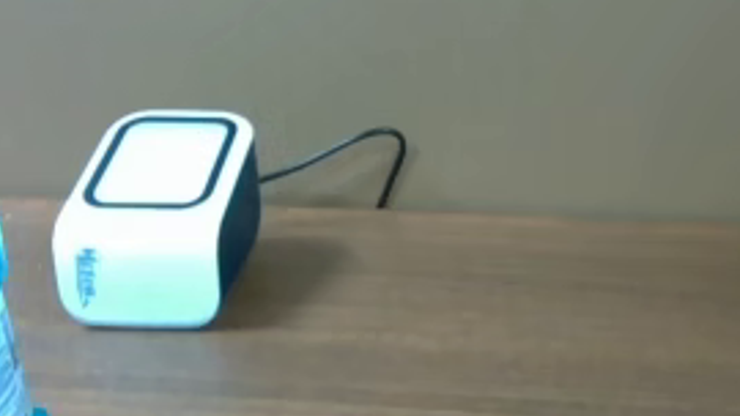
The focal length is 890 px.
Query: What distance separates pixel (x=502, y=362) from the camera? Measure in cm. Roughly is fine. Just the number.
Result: 46
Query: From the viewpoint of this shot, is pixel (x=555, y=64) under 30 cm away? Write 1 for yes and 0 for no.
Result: 0
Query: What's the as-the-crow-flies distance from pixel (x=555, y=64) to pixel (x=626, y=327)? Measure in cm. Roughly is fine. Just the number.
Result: 20
